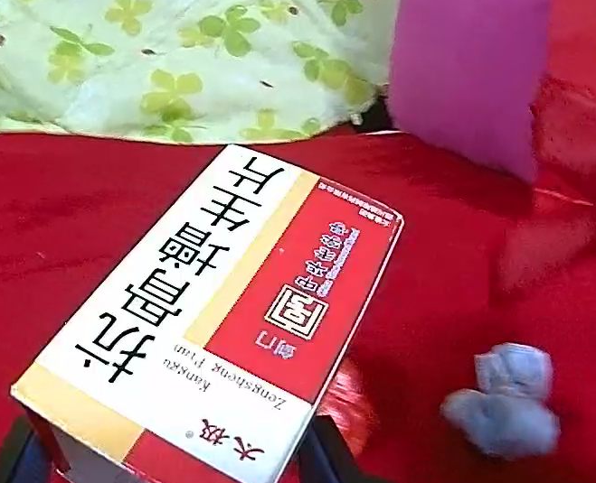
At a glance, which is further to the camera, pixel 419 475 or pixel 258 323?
pixel 419 475

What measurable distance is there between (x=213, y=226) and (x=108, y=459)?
0.174 feet

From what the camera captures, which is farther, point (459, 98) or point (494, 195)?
point (459, 98)

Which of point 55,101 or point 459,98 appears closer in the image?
point 459,98

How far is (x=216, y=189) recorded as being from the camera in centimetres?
12.2

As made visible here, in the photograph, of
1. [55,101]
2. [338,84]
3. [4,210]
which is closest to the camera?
[4,210]

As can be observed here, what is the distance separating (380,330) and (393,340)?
13 mm

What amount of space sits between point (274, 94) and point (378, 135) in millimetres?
194

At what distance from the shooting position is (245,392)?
0.091 meters

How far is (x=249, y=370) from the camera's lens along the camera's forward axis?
0.309ft

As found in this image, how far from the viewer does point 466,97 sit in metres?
0.590

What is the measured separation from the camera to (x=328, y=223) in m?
0.121

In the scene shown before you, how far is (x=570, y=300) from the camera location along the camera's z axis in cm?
38.6

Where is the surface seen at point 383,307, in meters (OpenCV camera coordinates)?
(0.061, 0.046, 0.390)

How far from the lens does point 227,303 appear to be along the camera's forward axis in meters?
0.102

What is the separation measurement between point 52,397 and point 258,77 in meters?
0.820

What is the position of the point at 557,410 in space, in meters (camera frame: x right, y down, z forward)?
(0.159, 0.094, 0.295)

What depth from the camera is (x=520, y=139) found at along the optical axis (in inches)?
20.83

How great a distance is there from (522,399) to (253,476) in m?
0.219

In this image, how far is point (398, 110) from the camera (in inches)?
29.05

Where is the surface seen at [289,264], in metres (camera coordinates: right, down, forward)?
(-0.002, 0.005, 0.112)

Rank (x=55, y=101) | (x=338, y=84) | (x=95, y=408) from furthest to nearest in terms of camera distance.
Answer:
(x=338, y=84)
(x=55, y=101)
(x=95, y=408)

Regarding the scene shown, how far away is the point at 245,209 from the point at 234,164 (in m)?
0.015
